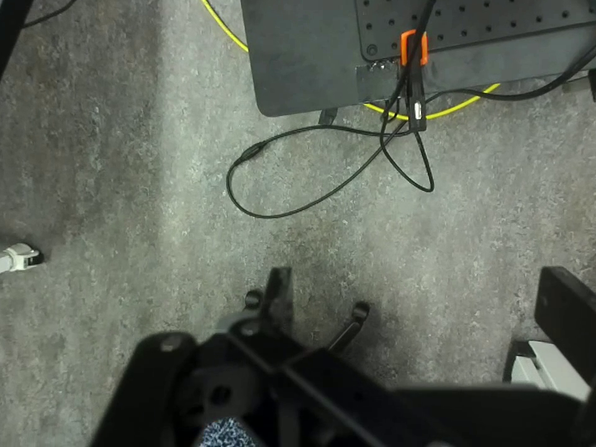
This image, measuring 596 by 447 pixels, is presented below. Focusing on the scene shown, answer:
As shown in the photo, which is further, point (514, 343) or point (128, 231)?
point (128, 231)

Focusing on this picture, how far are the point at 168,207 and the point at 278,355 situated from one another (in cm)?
156.5

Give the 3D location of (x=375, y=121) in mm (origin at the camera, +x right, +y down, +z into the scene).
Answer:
(226, -297, 1320)

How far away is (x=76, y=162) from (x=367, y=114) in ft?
3.444

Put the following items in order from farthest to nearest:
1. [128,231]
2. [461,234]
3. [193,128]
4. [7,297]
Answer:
[7,297]
[128,231]
[193,128]
[461,234]

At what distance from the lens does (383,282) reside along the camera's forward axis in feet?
4.670

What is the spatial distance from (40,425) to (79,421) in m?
0.202

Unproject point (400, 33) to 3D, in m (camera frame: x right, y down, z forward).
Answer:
(0.116, -0.215, 0.507)

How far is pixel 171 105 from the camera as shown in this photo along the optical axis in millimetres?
1513

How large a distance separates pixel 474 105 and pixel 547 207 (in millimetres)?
354

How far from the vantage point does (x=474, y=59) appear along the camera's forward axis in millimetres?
504

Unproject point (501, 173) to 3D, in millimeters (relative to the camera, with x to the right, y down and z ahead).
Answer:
(577, -142, 1260)

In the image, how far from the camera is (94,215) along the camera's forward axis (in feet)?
5.560

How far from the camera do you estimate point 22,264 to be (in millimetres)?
1733

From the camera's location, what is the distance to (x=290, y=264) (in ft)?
4.905

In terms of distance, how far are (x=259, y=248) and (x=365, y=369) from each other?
0.537 m

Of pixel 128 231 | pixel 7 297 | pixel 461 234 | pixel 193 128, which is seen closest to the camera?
pixel 461 234

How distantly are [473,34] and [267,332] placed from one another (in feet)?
1.597

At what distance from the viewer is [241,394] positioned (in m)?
0.117

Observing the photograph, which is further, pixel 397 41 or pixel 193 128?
pixel 193 128

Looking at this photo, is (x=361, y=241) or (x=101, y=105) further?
(x=101, y=105)

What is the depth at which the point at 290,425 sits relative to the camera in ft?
0.322

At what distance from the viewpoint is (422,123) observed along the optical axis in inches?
19.83
